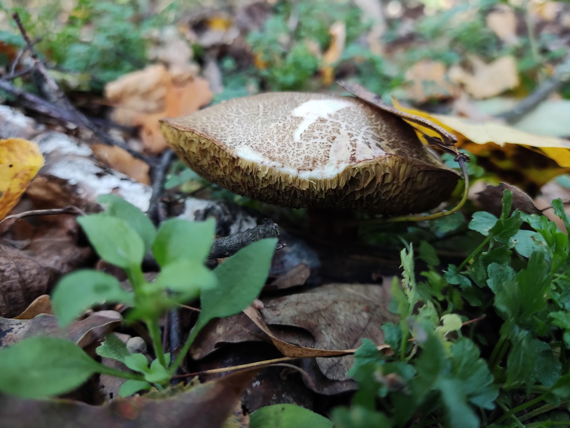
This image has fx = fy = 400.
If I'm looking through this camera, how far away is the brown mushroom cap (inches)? 3.4
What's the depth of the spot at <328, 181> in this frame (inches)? 3.3
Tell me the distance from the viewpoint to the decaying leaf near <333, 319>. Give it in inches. 3.5
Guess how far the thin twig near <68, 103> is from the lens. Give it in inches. 5.3
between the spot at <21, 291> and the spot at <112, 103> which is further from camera spot at <112, 103>
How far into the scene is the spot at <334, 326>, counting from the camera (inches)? 3.4
